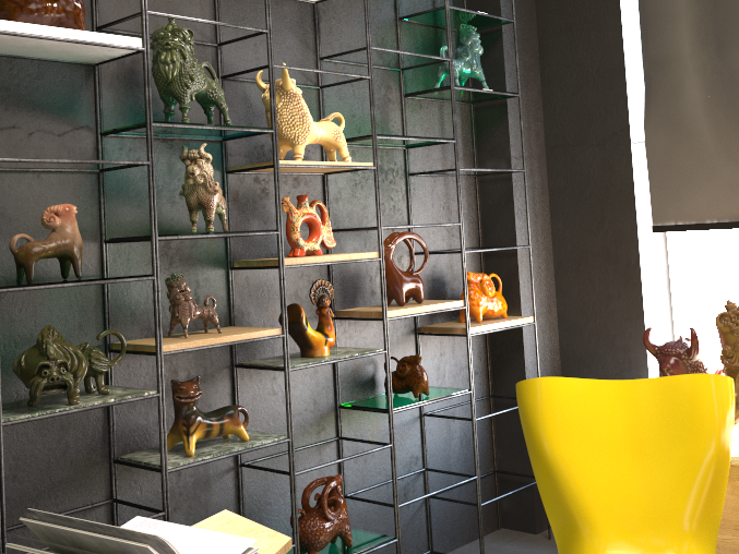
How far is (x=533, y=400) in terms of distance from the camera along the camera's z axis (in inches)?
120

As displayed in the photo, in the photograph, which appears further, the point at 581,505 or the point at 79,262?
the point at 581,505

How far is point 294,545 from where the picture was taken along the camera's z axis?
3.21 metres

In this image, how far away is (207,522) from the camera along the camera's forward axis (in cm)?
269

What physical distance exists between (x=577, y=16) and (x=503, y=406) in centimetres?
182

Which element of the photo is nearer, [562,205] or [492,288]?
[492,288]

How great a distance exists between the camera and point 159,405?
2823mm

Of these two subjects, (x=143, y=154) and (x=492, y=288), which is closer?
(x=143, y=154)

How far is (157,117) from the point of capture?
10.3 ft

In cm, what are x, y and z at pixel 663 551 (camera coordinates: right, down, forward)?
(83, 77, 285)

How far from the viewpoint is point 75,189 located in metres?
2.92

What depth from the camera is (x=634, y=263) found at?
432 centimetres

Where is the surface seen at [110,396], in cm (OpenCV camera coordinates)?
(-73, 34, 276)

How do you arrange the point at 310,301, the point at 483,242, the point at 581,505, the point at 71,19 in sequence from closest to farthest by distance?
the point at 71,19 → the point at 581,505 → the point at 310,301 → the point at 483,242

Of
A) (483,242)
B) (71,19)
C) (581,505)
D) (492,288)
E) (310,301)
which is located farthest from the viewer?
(483,242)

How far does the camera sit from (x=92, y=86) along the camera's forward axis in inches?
116

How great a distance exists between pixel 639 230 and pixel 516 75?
2.86 feet

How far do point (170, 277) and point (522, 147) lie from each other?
1.88 metres

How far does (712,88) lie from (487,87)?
0.94 meters

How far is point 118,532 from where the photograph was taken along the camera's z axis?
84.6 inches

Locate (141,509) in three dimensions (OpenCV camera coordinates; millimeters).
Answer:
(-715, 724, 3097)

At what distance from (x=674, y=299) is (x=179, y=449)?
2493 millimetres

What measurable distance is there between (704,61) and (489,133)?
97cm
